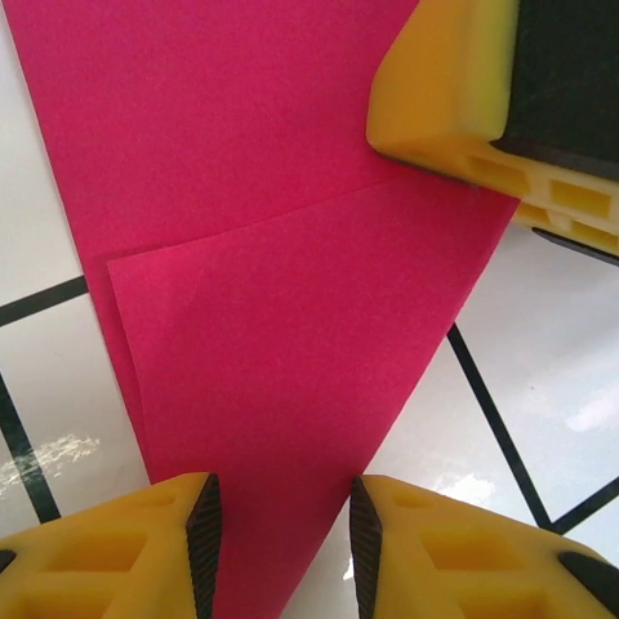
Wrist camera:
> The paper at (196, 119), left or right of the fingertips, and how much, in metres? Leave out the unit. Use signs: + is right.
-0.020
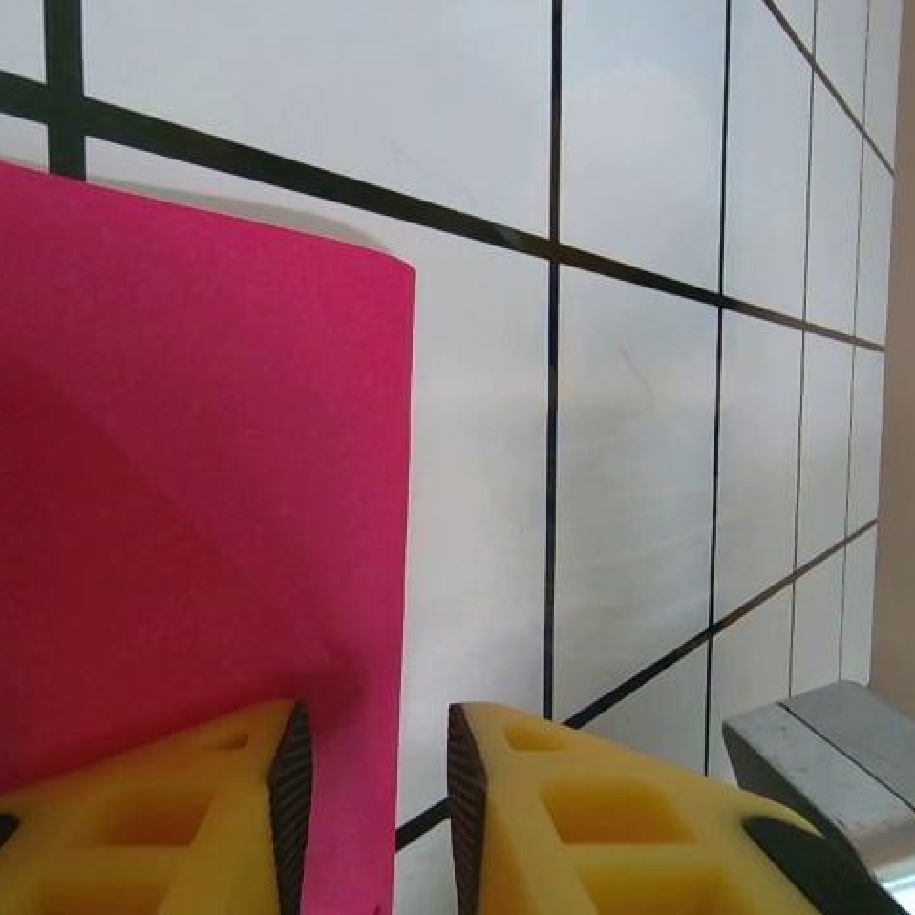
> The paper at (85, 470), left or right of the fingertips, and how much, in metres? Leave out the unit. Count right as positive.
-0.030
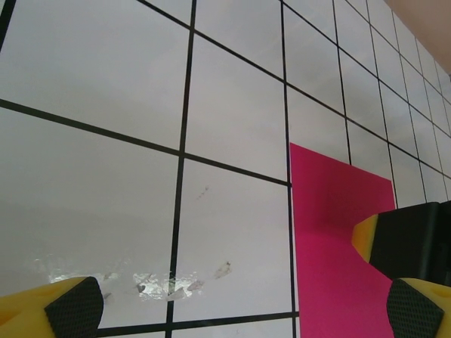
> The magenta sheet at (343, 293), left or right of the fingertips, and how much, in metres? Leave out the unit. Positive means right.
+0.089
